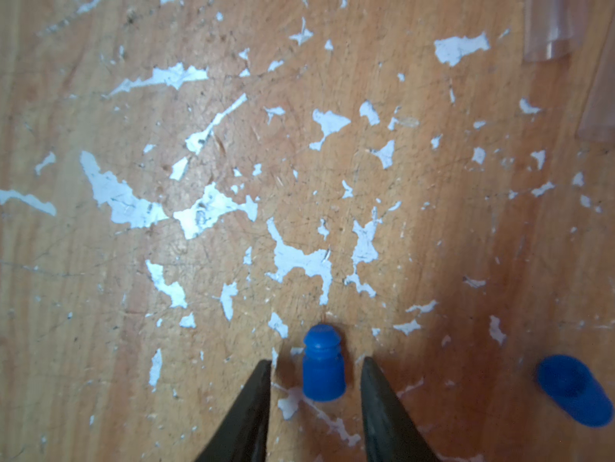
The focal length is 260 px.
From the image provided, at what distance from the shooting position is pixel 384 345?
10.4 centimetres

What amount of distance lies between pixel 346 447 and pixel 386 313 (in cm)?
5.6

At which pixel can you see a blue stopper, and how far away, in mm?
[323,370], 92 mm

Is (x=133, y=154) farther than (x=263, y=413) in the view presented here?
Yes

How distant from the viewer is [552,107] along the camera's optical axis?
93 millimetres

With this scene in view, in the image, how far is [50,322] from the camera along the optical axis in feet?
0.361

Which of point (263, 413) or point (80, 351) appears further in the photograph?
point (80, 351)

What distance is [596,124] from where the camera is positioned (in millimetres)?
92

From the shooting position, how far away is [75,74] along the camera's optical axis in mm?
101

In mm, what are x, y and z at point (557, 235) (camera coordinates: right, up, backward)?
(98, -2, -97)

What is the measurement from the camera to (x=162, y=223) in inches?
4.10

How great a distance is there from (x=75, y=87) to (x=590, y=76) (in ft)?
0.638

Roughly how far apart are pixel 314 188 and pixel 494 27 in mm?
87

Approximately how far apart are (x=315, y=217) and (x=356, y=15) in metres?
0.071

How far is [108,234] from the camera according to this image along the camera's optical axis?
10.6cm

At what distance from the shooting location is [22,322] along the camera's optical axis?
0.363ft

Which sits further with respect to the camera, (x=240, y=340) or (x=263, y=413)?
(x=240, y=340)

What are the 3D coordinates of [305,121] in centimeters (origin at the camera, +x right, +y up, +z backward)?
(-0.1, 3.9, -9.8)
